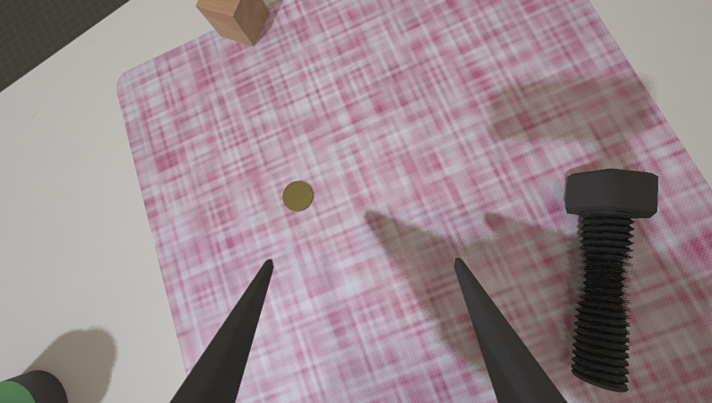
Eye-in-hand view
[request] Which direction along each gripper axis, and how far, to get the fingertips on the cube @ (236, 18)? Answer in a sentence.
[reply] From the current fingertip position, the cube @ (236, 18) is reached by moving 7.5 cm to the left, 7.8 cm up and 12.4 cm forward.
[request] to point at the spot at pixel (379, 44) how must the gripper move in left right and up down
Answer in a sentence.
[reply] The lateral and vertical move bringing the gripper in line with the spot at pixel (379, 44) is 1.1 cm to the right and 6.4 cm up.
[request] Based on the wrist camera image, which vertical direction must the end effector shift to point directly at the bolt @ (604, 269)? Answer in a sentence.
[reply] Seen from the hand camera, aiming at the bolt @ (604, 269) calls for a shift down.
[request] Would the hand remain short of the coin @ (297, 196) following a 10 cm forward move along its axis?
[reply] no
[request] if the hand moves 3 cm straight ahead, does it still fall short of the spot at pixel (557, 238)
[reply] yes
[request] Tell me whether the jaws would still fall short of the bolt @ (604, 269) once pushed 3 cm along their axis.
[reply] no
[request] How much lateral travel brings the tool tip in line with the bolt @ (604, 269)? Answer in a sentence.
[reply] The off-center distance of the bolt @ (604, 269) from the gripper centerline is 10.7 cm to the right.
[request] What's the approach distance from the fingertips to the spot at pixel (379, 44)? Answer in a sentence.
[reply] Looking down the gripper's axis, the fingertips are behind the spot at pixel (379, 44) by 12.8 cm.
